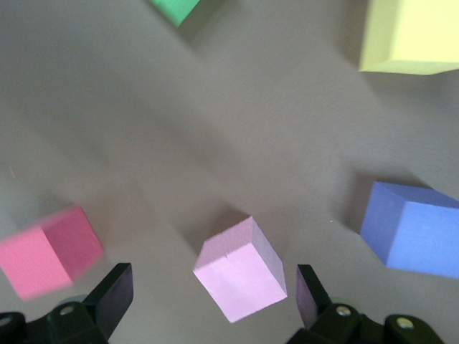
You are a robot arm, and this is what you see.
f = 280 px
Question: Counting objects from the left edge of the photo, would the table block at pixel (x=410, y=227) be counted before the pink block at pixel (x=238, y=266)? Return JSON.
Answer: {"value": "no"}

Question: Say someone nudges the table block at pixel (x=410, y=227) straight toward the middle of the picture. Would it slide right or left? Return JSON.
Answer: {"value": "left"}

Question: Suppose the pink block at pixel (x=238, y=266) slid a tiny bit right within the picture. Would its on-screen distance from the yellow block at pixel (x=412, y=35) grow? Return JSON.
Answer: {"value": "no"}

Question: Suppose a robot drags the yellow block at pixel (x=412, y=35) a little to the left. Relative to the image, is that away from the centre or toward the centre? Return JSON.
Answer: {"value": "toward the centre"}

